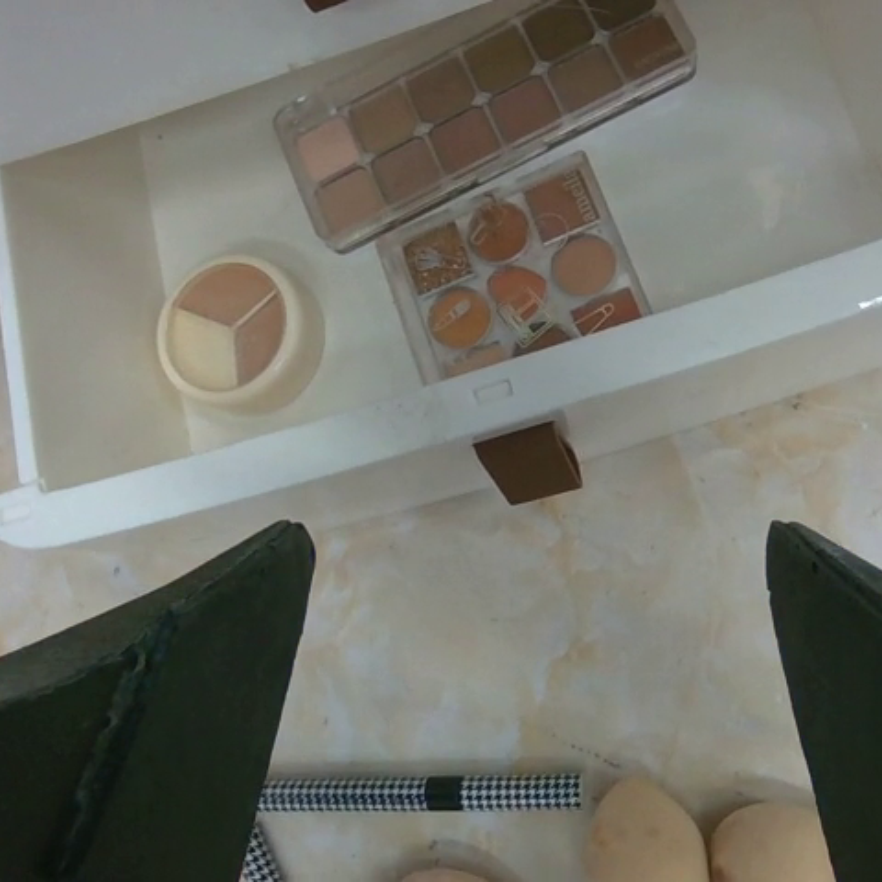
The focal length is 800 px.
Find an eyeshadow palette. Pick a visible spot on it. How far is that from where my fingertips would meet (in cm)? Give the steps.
Where the fingertips would meet: at (534, 544), depth ≈ 14.9 cm
Eyeshadow palette: at (513, 280), depth ≈ 24.0 cm
Ahead = object depth - fingertip depth = 24.0 - 14.9 = 9.1 cm
Right of the fingertips ≈ -0.6 cm
Down from the fingertips ≈ -6.8 cm
Total distance = √(ahead² + right² + down²) = √(9.1² + (-0.6)² + (-6.8)²) = 11.4 cm
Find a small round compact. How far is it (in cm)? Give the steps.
Position in the image: (237, 316)
Opposite edges: (161, 317), (320, 349)
Size in pixels = √((320 - 161)² + (349 - 317)²) = 162 px
True size ≈ 5.1 cm
Depth = focal length · true size / size in pixels = 800 · 5.1 / 162 = 25.2 cm
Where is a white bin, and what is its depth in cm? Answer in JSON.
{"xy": [838, 206], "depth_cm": 23.9}
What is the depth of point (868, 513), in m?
0.23
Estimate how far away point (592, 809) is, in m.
0.23
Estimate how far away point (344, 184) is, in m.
0.26
